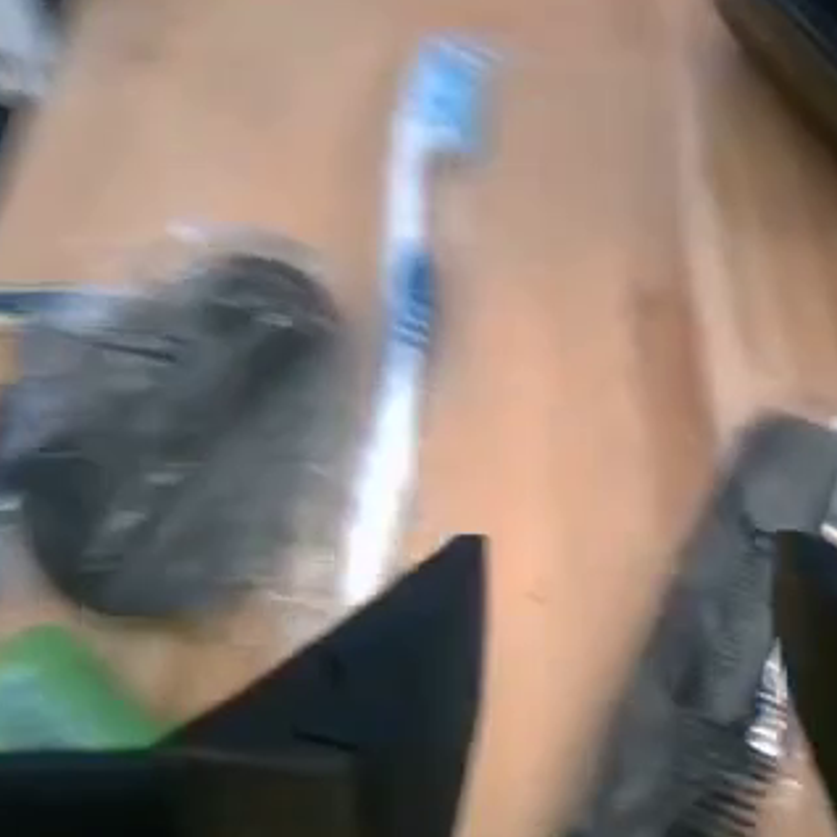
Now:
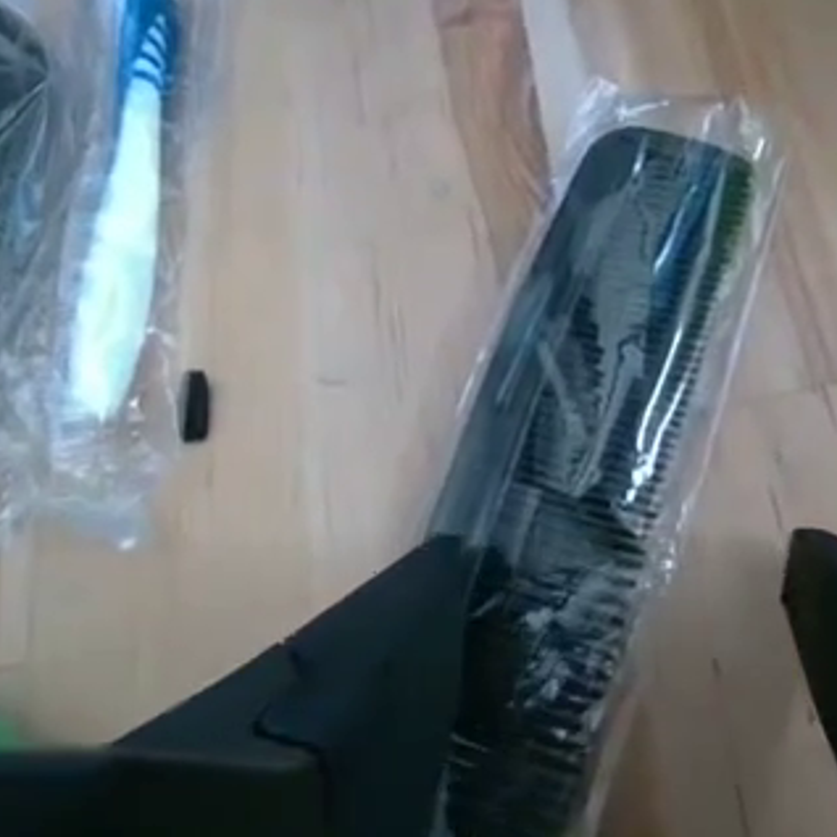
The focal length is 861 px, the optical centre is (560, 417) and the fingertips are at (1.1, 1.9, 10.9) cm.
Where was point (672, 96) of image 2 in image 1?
[818, 393]
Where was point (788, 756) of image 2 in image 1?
out of view
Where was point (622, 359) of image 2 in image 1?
[763, 615]
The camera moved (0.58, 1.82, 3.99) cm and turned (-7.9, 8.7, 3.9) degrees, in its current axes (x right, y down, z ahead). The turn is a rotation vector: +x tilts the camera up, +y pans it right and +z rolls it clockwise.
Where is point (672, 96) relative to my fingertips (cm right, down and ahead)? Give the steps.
Same point in image 1: (818, 393)
Lens distortion: small
Without the rotation = (818, 393) rotated by (7.9, -8.7, -3.9) degrees = (677, 263)
Parallax in y = 263 − 96 = 167 px
Pixels from centre = 263 − 417 = -154 px
Depth = (focal length × move down − pixels from centre × move ahead) ÷ parallax = (861 × 1.82 − (-154) × 3.99) ÷ 167 = (1567.02 − (-614.46)) ÷ 167 = 2181.48 ÷ 167 = 13.1 cm
Right of the camera = (x − centre x) × depth ÷ focal length = (672 − 560) × 13.1 ÷ 861 = 1.7 cm
Down from the camera = (y − centre y) × depth ÷ focal length = (96 − 417) × 13.1 ÷ 861 = -4.9 cm
Offset = (right, down, depth) − fingertips = (1.7, -4.9, 13.1) − (1.1, 1.9, 10.9) = (0.6, -6.8, 2.2) cm
Would the fingertips close on that exact spot? no
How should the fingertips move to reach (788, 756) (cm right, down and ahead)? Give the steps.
Same point in image 1: out of view, so can't triangulate
Depth by eye ≈ 9.9 cm
Right of the camera = (x − centre x) × depth ÷ focal length = (788 − 560) × 9.9 ÷ 861 = 2.6 cm
Down from the camera = (y − centre y) × depth ÷ focal length = (756 − 417) × 9.9 ÷ 861 = 3.9 cm
Offset = (right, down, depth) − fingertips = (2.6, 3.9, 9.9) − (1.1, 1.9, 10.9) = (1.5, 2.0, -1.0) cm
Would the fingertips close on that exact spot? maybe
